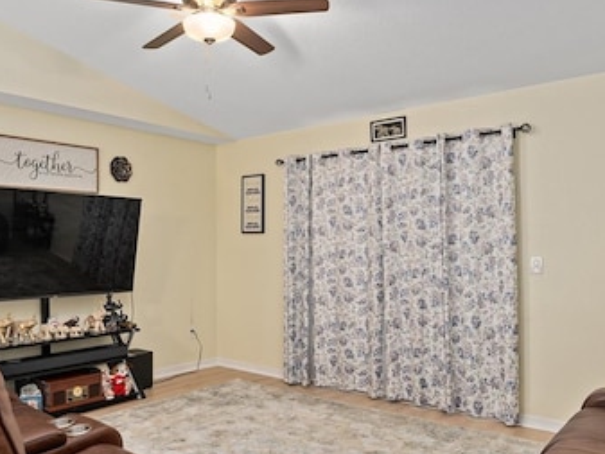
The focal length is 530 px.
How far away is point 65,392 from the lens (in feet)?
13.2

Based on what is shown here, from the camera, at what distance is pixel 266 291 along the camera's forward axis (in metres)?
5.53

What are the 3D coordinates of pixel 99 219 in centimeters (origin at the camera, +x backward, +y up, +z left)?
(-451, 6, 176)

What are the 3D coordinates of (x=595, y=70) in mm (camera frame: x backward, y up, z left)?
(-3718, 1038, -1950)

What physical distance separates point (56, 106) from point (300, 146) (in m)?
2.24

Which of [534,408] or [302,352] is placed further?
[302,352]

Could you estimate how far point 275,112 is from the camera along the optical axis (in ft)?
16.1

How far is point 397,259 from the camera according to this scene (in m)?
4.55

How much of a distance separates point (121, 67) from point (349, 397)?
342 cm

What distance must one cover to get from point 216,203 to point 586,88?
3.69m

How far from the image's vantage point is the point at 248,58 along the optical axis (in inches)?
160

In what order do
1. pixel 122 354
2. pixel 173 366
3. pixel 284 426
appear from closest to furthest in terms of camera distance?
pixel 284 426 → pixel 122 354 → pixel 173 366

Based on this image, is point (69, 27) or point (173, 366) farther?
point (173, 366)

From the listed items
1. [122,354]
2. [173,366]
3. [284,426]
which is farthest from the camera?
[173,366]

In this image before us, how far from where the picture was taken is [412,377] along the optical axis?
439 centimetres

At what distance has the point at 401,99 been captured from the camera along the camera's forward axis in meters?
4.45

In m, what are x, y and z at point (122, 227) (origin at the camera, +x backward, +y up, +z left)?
(-4.67, -0.01, 1.61)

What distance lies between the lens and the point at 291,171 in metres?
5.26

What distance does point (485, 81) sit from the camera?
4019 millimetres

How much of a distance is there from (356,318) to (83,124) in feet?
9.88

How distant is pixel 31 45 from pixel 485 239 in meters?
3.84

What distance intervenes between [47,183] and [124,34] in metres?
1.48

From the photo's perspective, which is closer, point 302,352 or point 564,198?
point 564,198
